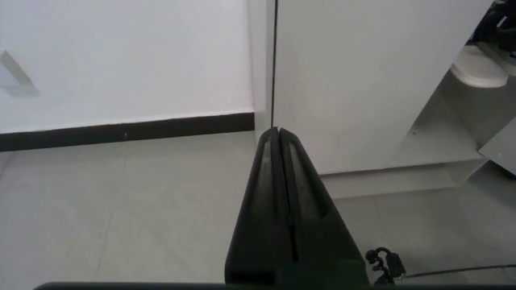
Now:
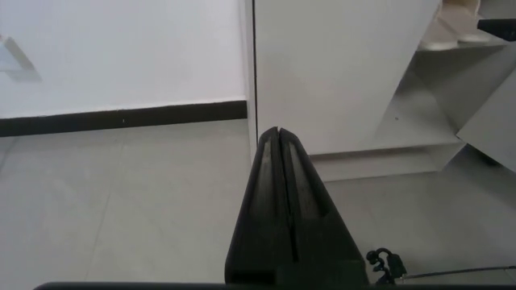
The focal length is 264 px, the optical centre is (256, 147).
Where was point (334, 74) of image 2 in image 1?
[358, 95]
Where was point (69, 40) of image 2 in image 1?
[69, 53]
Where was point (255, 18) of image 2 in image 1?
[276, 39]
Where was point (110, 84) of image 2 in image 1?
[111, 98]
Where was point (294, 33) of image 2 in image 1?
[318, 54]
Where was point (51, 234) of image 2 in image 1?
[50, 258]
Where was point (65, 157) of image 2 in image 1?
[65, 173]
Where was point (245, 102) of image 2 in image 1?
[253, 114]
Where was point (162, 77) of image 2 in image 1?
[167, 90]
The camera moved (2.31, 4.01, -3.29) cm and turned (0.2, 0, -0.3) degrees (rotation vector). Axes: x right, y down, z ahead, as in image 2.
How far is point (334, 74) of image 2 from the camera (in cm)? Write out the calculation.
Same point in image 1: (358, 95)
Lens distortion: small
Without the rotation = (358, 95) rotated by (-0.2, 0, 0.3) degrees = (358, 96)
Shift in x = 358 - 334 = 24 px
Pixels from centre = 358 - 256 = 102 px
Depth = (focal length * move right - pixels from centre * move ahead) / shift = (264 * 2.31 - 102 * (-3.29)) / 24 = (609.84 - (-335.58)) / 24 = 945.42 / 24 = 39.4 cm
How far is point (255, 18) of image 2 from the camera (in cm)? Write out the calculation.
Same point in image 1: (276, 39)
Lens distortion: small
Without the rotation = (276, 39) rotated by (-0.2, 0, 0.3) degrees = (277, 40)
Shift in x = 277 - 255 = 22 px
Pixels from centre = 277 - 256 = 21 px
Depth = (focal length * move right - pixels from centre * move ahead) / shift = (264 * 2.31 - 21 * (-3.29)) / 22 = (609.84 - (-69.09)) / 22 = 678.93 / 22 = 30.9 cm
